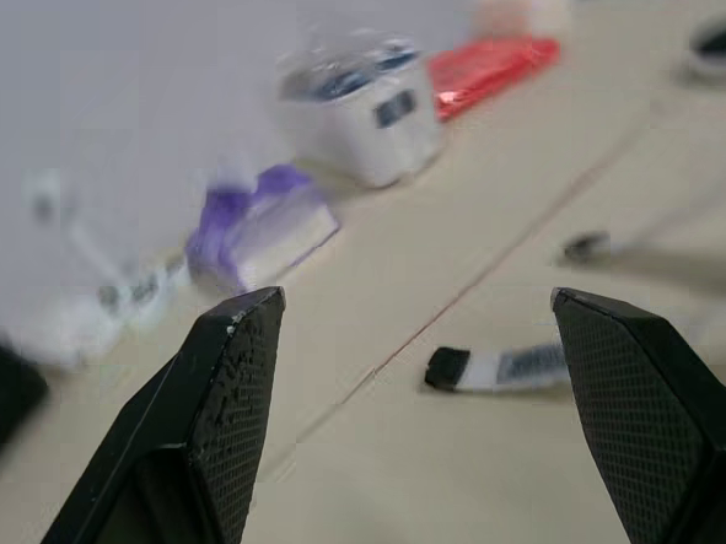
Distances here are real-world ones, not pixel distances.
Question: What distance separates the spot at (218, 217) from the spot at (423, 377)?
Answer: roughly 26.4 centimeters

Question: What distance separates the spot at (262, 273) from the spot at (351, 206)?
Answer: roughly 10.3 centimeters

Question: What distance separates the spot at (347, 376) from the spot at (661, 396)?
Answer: roughly 20.4 centimeters

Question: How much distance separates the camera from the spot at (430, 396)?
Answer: roughly 22.0 centimeters

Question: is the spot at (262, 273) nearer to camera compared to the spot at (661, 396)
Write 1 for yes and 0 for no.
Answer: 0

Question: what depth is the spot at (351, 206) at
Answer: roughly 44.1 centimeters

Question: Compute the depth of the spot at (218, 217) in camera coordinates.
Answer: roughly 42.2 centimeters

